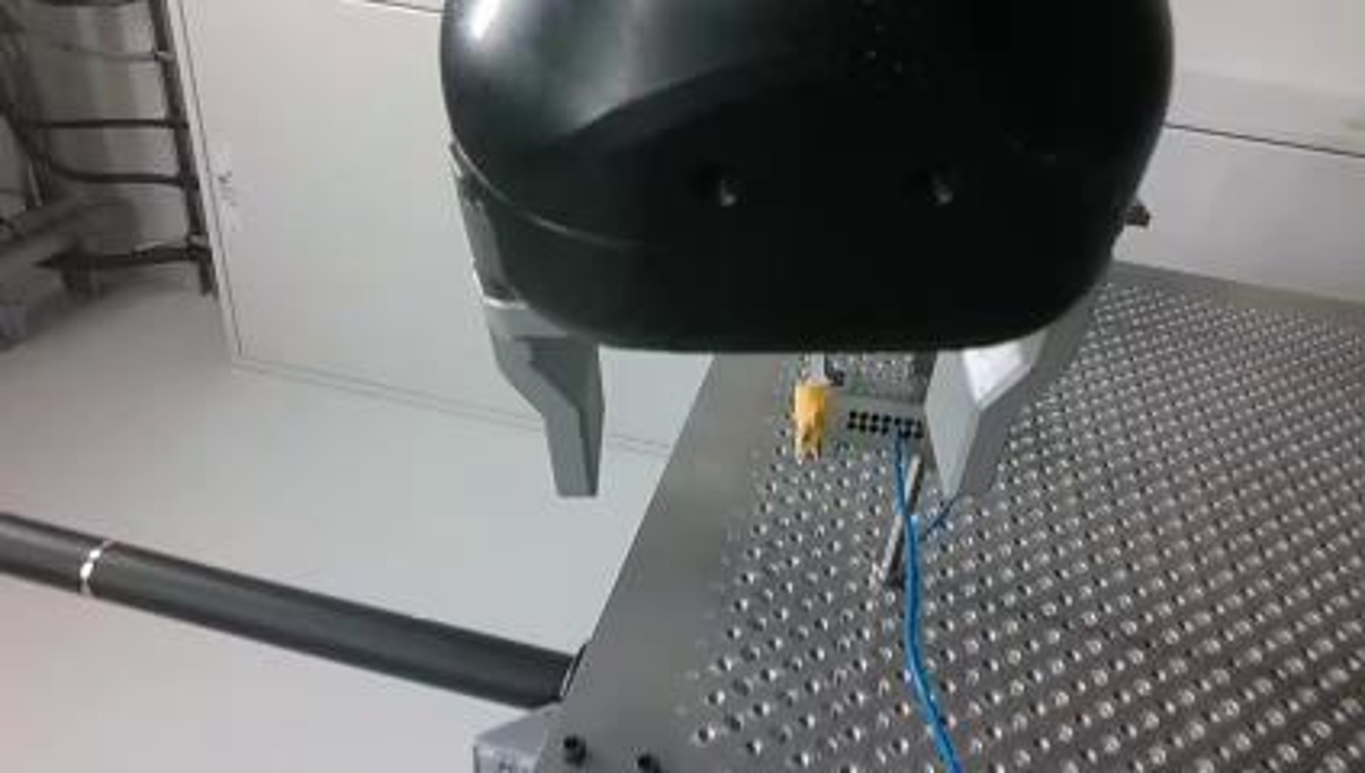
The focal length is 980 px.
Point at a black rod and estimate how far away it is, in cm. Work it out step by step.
Pixel: (275, 613)
Endpoints: (272, 643), (286, 586)
Span in the image = √((286 − 272)² + (643 − 586)²) = 59 px
True span ≈ 2.7 cm
Distance = focal length × true span ÷ span in the image = 980 × 2.7 ÷ 59 = 44.8 cm
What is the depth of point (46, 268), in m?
1.900
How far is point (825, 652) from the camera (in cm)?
45.8
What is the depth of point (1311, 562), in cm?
55.7
